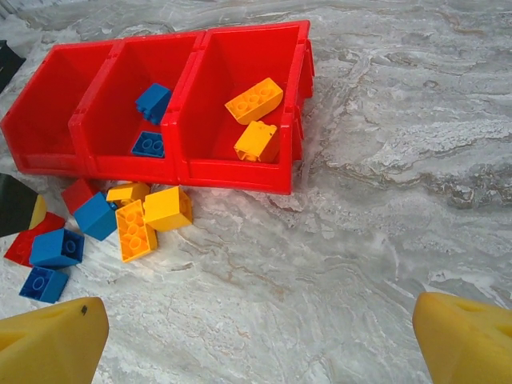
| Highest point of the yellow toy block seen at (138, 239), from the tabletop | 2.2 cm |
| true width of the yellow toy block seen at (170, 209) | 4.9 cm |
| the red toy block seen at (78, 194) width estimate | 3.6 cm |
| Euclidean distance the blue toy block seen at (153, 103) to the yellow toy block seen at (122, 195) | 12.8 cm |
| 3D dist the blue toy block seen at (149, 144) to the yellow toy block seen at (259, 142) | 14.8 cm |
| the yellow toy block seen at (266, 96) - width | 3.7 cm |
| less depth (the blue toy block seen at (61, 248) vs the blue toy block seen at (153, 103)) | the blue toy block seen at (61, 248) |
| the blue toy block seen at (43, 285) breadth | 3.9 cm |
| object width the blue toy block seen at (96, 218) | 4.2 cm |
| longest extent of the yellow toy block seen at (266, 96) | 6.2 cm |
